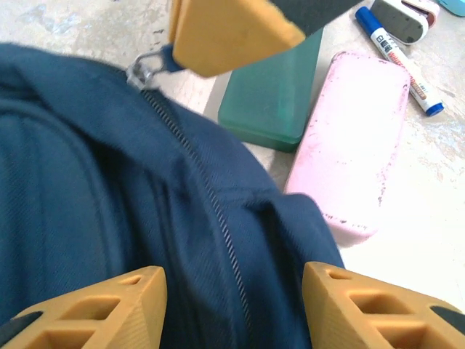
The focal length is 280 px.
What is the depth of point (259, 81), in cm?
23.8
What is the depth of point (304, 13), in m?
0.078
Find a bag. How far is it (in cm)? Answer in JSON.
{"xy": [121, 182], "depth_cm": 10.8}
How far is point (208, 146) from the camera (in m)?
0.113
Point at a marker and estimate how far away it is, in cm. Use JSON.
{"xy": [422, 92], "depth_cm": 25.4}
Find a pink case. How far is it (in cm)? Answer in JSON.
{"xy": [346, 152], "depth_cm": 20.8}
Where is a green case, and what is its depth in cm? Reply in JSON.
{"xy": [265, 103], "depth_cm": 23.0}
